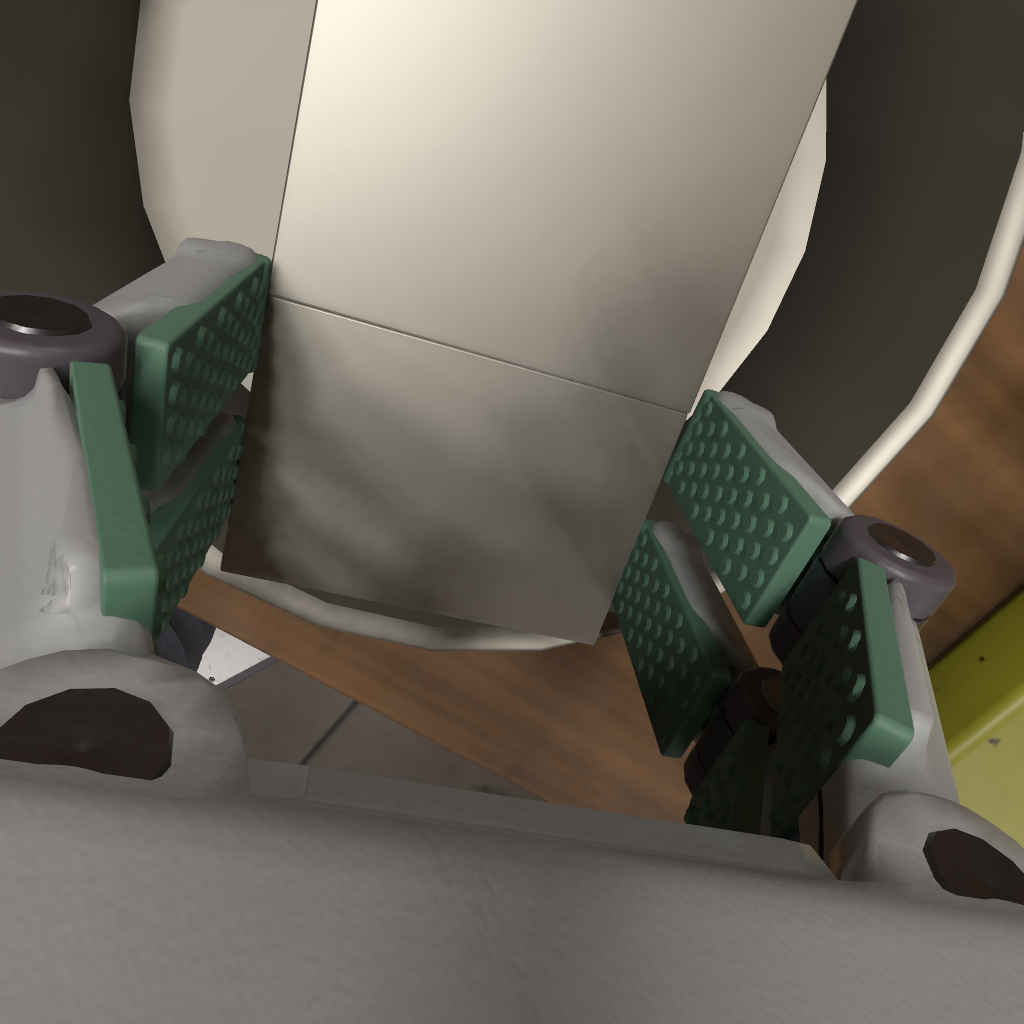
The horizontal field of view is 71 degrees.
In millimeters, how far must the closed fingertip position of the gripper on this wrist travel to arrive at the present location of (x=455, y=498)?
13

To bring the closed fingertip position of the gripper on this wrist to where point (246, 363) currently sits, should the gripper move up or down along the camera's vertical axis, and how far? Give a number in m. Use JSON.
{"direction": "up", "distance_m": 0.018}

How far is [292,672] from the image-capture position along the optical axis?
4.380 ft

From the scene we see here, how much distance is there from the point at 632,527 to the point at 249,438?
0.251 ft

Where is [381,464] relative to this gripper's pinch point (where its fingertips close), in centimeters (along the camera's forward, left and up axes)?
(0.7, 1.6, 0.3)

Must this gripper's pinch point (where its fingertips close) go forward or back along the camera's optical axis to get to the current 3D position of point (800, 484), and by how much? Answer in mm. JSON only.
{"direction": "back", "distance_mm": 22}

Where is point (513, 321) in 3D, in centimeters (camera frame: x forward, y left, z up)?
(12.8, 0.0, 3.4)

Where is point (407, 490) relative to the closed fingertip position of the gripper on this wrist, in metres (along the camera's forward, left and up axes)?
(0.010, 0.012, -0.002)

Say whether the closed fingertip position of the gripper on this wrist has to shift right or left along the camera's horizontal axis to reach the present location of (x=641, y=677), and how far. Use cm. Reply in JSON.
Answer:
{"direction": "right", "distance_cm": 3.3}

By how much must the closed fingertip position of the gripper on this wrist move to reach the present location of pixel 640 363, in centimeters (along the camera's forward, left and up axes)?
(0.5, -3.2, 2.2)

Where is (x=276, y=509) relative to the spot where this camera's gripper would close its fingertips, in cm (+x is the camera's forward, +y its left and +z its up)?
(0.9, 3.7, -0.6)

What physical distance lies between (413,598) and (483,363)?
5.1 centimetres

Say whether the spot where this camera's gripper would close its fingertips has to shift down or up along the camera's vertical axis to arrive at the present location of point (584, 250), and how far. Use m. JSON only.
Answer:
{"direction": "up", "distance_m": 0.039}

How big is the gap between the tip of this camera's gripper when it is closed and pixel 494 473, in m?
0.012

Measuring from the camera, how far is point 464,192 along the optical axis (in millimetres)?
118

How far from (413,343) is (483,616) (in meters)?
0.059

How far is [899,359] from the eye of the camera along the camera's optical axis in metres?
0.188

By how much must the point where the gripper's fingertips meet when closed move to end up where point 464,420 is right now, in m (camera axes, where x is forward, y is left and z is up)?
(0.006, 0.000, 0.011)

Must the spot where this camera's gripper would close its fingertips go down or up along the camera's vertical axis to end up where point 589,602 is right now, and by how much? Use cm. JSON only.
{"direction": "down", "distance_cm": 2.5}

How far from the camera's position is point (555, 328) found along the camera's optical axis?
12.9 centimetres
